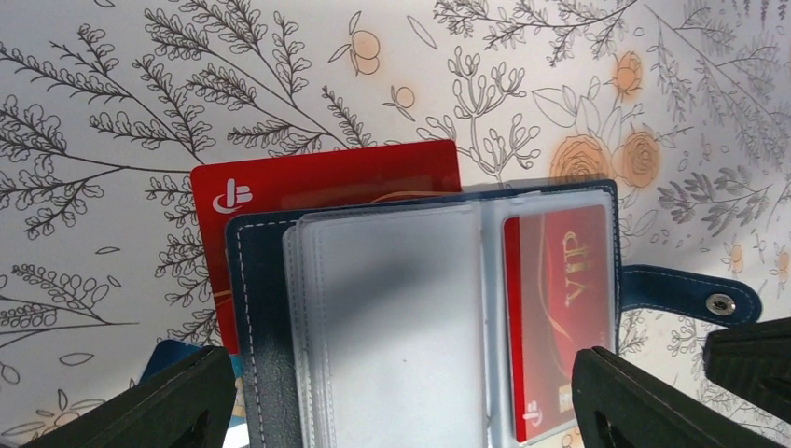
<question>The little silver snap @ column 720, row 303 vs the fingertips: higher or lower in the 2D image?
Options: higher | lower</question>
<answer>higher</answer>
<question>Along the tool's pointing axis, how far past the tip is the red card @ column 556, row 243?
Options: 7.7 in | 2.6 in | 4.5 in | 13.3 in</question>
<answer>2.6 in</answer>
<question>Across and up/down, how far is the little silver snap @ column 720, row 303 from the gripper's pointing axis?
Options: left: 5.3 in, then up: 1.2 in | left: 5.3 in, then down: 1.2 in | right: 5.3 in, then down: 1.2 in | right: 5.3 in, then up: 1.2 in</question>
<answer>right: 5.3 in, then down: 1.2 in</answer>
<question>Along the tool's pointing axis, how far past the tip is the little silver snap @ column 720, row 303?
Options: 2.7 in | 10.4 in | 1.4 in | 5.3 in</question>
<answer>2.7 in</answer>
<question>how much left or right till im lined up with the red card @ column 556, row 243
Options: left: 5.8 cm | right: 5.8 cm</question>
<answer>right: 5.8 cm</answer>
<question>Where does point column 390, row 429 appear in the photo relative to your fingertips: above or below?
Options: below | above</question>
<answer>below</answer>
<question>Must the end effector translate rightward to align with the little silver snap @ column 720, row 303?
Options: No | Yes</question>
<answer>Yes</answer>
